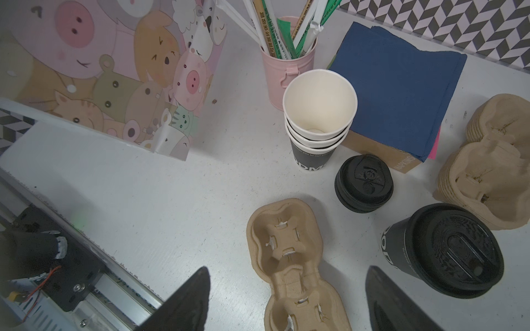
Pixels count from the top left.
**Question:** In pixel coordinates where y counts downward from the top row, which of the spare lids or the carrier has the smaller y value?
[A] the spare lids
[B] the carrier
**Answer:** [A] the spare lids

**Question:** If the gripper visits the spare lids and then comes home, is the homeward part of the trip rightward as seen from the wrist camera?
[A] yes
[B] no
**Answer:** [B] no

**Question:** If you read the image row by row starting at the bottom edge, which of the spare lids or the carrier comes up first?
[A] the spare lids
[B] the carrier
**Answer:** [B] the carrier

**Question:** Would the spare lids survive a crop that discards everything to the left of the gripper?
[A] no
[B] yes
**Answer:** [B] yes

